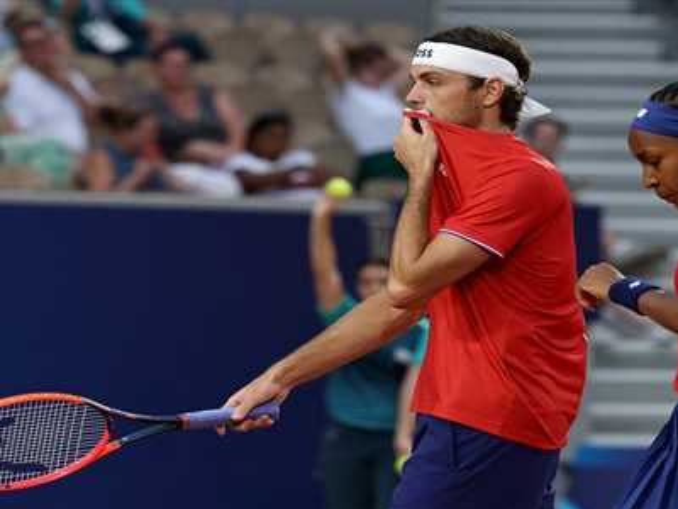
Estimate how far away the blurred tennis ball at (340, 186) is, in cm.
1617.2
